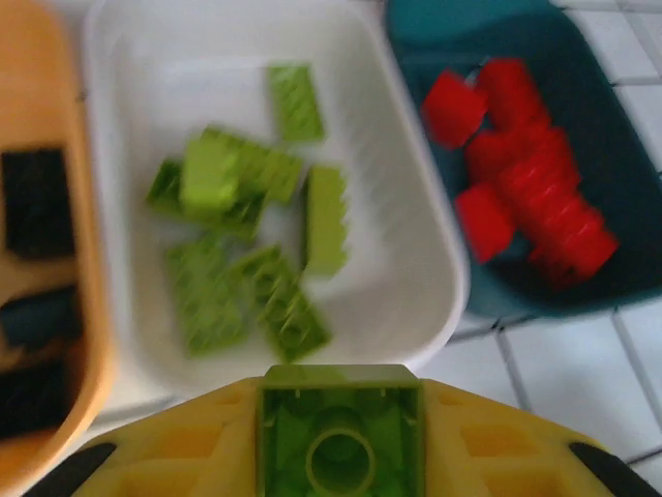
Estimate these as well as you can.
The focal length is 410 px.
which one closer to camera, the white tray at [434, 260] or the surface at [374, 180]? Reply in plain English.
the white tray at [434, 260]
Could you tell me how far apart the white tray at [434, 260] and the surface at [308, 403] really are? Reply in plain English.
Around 5.9 inches, point to point.
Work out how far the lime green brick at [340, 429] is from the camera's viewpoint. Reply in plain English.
Estimated at 3.0 inches.
